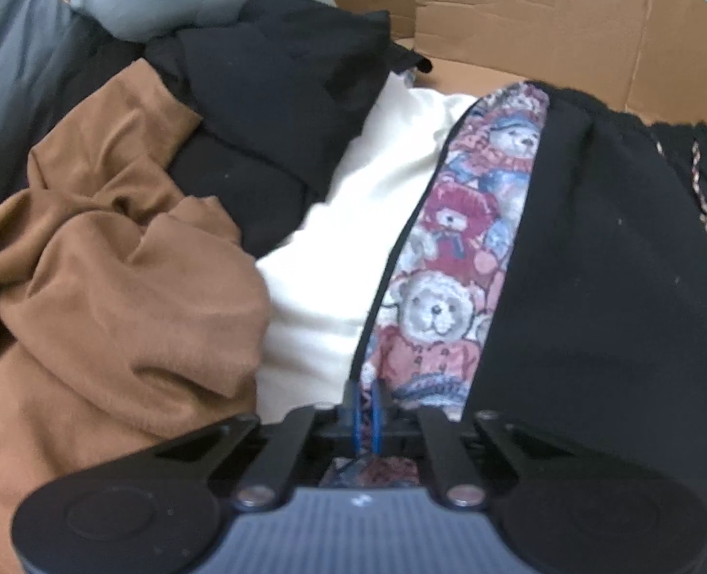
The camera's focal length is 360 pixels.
**Question:** Is the black shorts at (607, 303) less than 4.4 inches from the camera? True or false?
**Answer:** false

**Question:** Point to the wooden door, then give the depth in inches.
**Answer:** I can't answer that: there isn't a wooden door in the photo.

**Question:** Can you measure the spot at pixel (526, 215) to the spot at pixel (197, 134), in inches? Answer in a sentence.
**Answer:** The actual distance between the spot at pixel (526, 215) and the spot at pixel (197, 134) is close to 7.9 inches.

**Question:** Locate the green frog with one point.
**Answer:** I can't see the green frog here.

